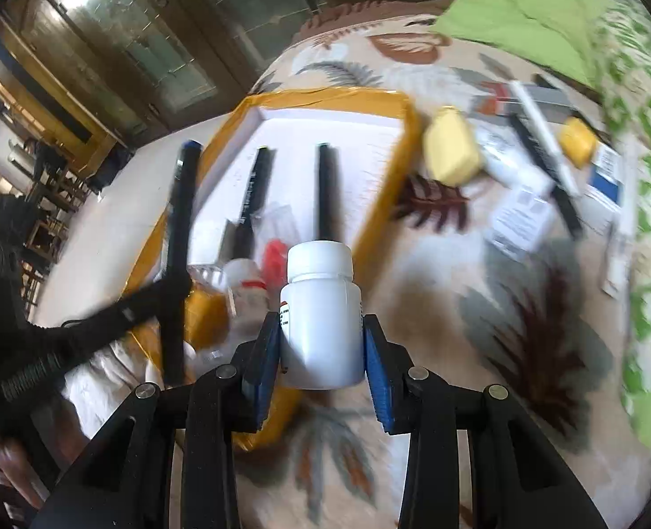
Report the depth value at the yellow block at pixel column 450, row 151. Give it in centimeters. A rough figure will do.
18 cm.
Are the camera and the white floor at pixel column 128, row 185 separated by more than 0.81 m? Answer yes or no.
yes
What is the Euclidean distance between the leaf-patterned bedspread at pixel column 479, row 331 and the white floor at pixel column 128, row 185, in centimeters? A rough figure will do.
Roughly 229 cm in a straight line.
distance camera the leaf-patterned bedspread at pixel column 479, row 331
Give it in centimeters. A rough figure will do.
I'd estimate 16 cm.
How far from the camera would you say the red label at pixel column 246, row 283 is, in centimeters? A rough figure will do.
Depth: 20 cm.
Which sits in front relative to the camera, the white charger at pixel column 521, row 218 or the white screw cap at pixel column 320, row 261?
The closer one is the white screw cap.
